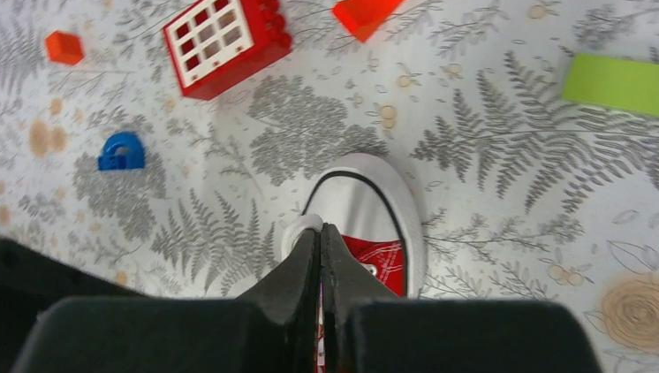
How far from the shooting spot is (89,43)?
0.409 m

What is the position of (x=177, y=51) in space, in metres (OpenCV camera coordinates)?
(-0.126, -0.111, 0.312)

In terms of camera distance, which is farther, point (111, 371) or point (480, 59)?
point (480, 59)

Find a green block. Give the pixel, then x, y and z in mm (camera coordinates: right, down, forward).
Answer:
[624,82], at (159, -56, 206)

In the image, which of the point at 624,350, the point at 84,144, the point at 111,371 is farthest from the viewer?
the point at 84,144

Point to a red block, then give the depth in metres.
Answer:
[226, 31], 0.289 metres

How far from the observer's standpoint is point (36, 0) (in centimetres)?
44.5

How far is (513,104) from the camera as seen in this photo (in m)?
0.240

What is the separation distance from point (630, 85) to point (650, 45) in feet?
0.090

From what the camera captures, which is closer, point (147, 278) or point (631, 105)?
point (631, 105)

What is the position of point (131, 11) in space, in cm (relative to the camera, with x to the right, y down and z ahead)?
(-20.0, -17.6, 37.8)

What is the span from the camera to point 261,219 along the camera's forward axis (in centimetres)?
33.0

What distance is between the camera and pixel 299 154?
30.9 cm

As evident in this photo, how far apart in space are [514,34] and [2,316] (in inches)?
12.42

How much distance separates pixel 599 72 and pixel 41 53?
0.560 m

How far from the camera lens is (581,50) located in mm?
223

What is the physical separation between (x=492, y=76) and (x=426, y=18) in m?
0.060

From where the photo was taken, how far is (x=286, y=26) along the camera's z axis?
0.303m

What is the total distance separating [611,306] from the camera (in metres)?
0.227
